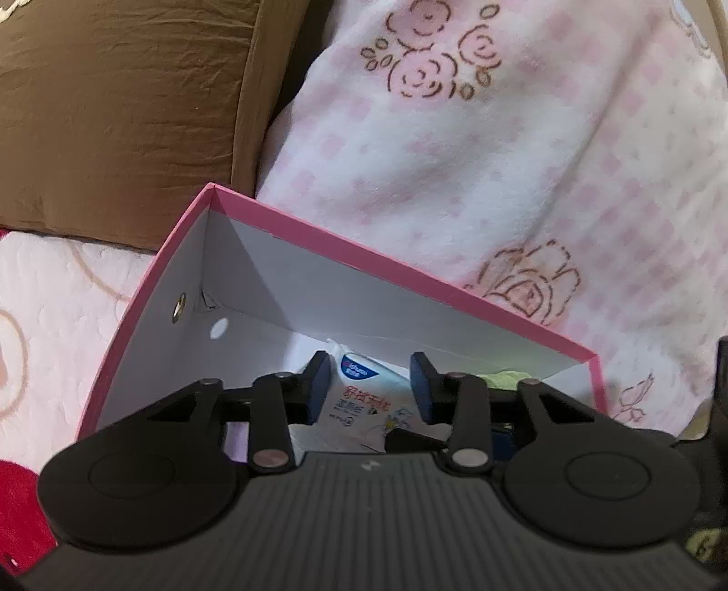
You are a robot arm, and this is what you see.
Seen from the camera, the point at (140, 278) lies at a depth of 19.9 cm.
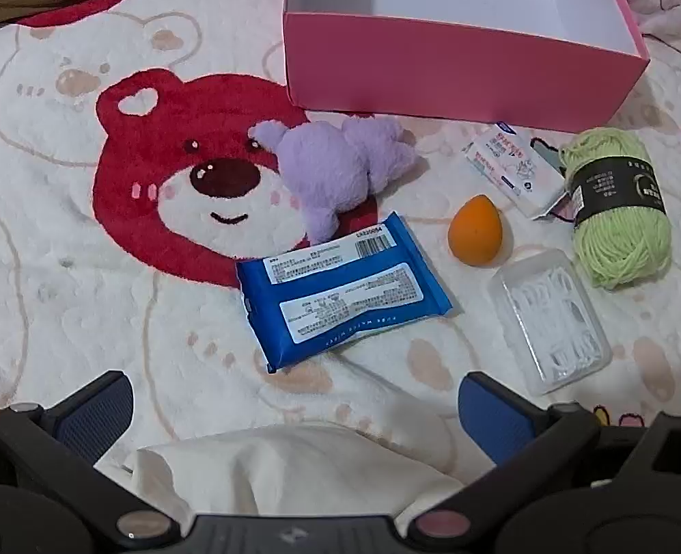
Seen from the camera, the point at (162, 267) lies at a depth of 36.6 cm.
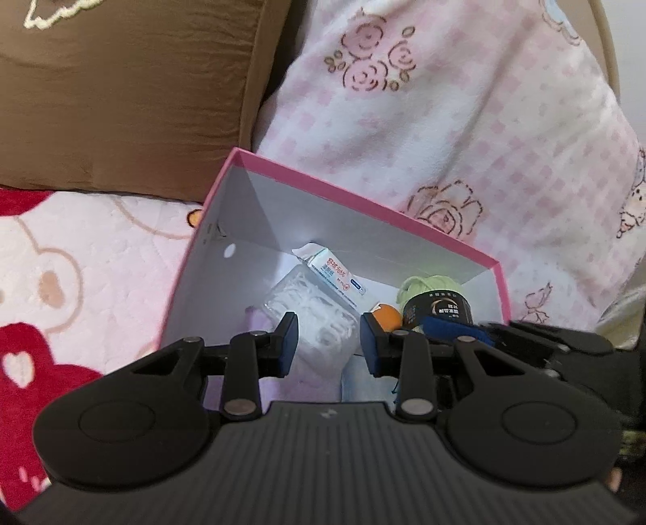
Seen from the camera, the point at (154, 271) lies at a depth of 23.6 cm.
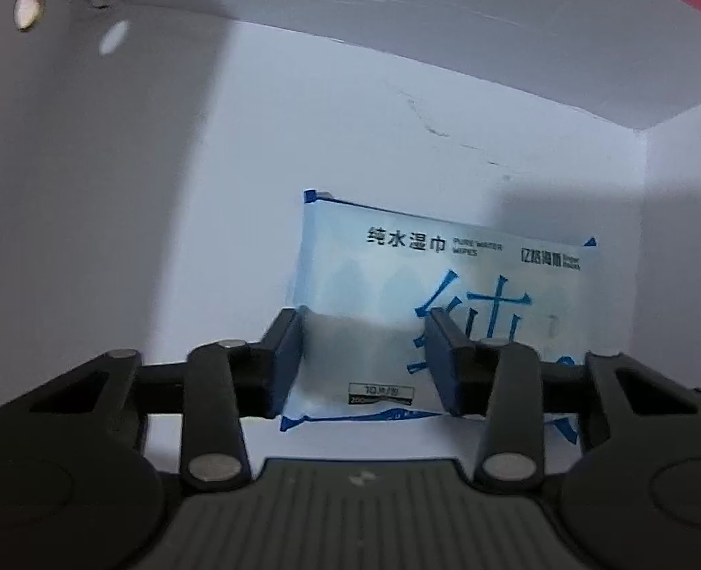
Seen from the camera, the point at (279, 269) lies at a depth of 17.5 cm.
